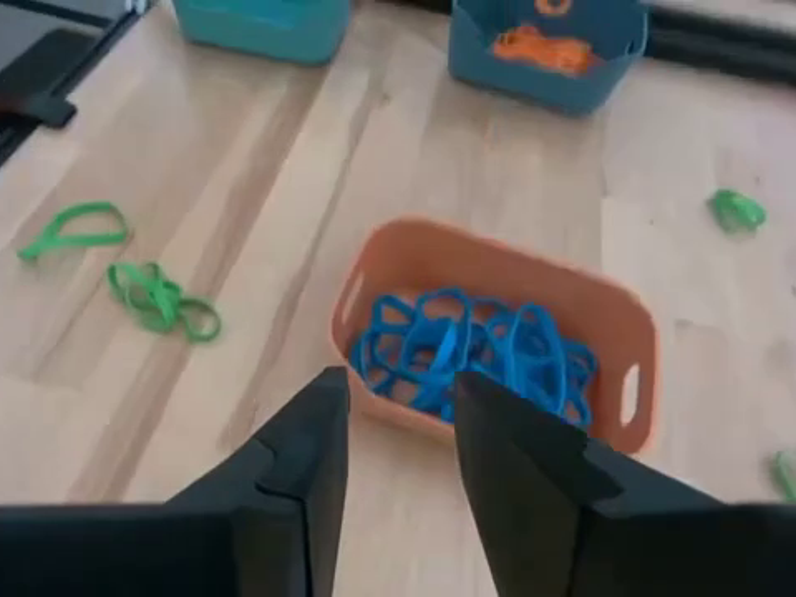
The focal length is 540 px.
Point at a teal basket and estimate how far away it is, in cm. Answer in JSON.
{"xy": [279, 30], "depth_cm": 43.2}
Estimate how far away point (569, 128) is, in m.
0.446
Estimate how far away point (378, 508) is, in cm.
26.5
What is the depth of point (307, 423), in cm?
7.9
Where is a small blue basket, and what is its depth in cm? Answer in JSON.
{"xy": [493, 73], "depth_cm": 44.8}
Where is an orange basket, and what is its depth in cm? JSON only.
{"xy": [423, 256], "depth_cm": 30.7}
